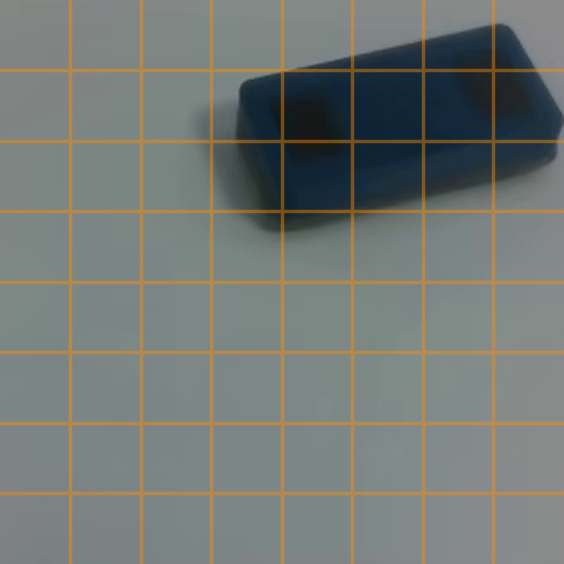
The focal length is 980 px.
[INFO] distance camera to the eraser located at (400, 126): 39.5 centimetres
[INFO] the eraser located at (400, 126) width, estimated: 6.3 centimetres
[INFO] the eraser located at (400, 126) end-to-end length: 12.8 centimetres
